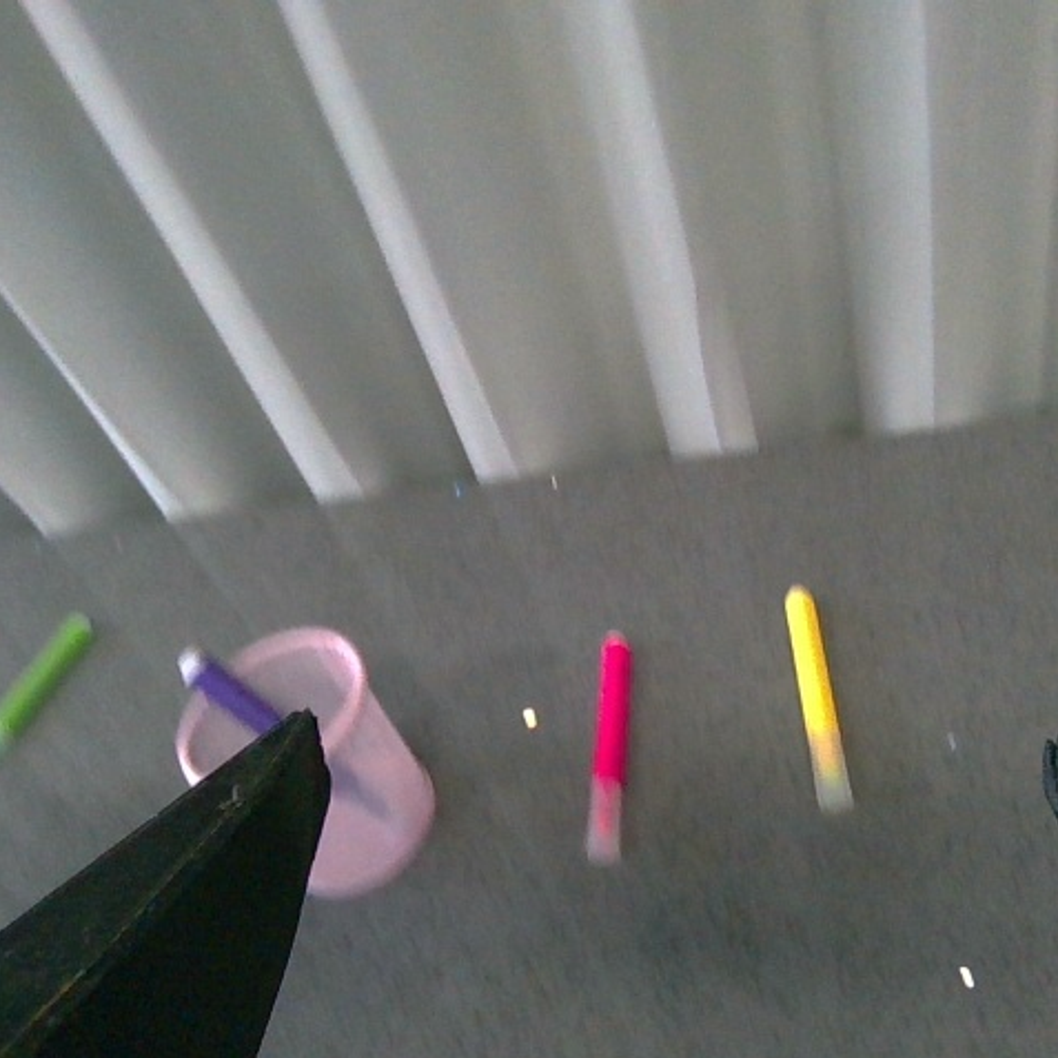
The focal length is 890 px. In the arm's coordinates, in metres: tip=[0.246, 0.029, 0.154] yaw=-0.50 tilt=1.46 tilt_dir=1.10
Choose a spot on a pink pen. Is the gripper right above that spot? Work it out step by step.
Pink pen: at (613, 730)
Where the gripper would land: below the picture
Offset right in the picture ≈ -0.060 m
Offset up in the picture ≈ 0.239 m
Picture right, in the arm's axes = (cos(yaw), sin(yaw)) = (cos(-0.50), sin(-0.50)) = (0.878, -0.479)
Picture up, in the arm's axes = (-sin(yaw), cos(yaw)) = (0.479, 0.878)
Move = offset right × picture right + offset up × picture up = -0.060 × (0.878, -0.479) + 0.239 × (0.479, 0.878) = (0.062, 0.239) m
Target = tip + move = (0.246, 0.029) + (0.062, 0.239) = (0.308, 0.268) m
Distance to move = √(0.062² + 0.239²) = 0.247 m
Lined up (within 0.02 m)? 0.247 ≥ 0.02, so no
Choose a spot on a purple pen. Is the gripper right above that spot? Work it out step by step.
Purple pen: at (229, 693)
Where the gripper would land: below the picture
Offset right in the picture ≈ -0.216 m
Offset up in the picture ≈ 0.206 m
Picture right, in the arm's axes = (cos(yaw), sin(yaw)) = (cos(-0.50), sin(-0.50)) = (0.878, -0.479)
Picture up, in the arm's axes = (-sin(yaw), cos(yaw)) = (0.479, 0.878)
Move = offset right × picture right + offset up × picture up = -0.216 × (0.878, -0.479) + 0.206 × (0.479, 0.878) = (-0.091, 0.284) m
Target = tip + move = (0.246, 0.029) + (-0.091, 0.284) = (0.155, 0.313) m
Distance to move = √((-0.091)² + 0.284²) = 0.298 m
Lined up (within 0.02 m)? 0.298 ≥ 0.02, so no
